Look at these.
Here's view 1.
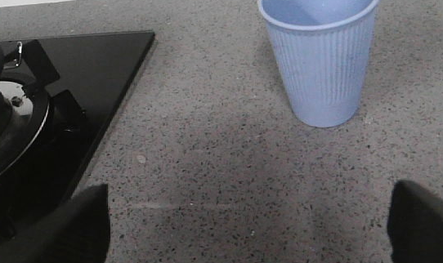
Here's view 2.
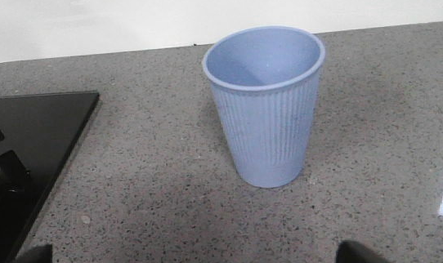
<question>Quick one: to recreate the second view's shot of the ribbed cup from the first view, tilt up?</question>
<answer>Yes</answer>
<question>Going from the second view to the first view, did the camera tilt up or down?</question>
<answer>Down</answer>
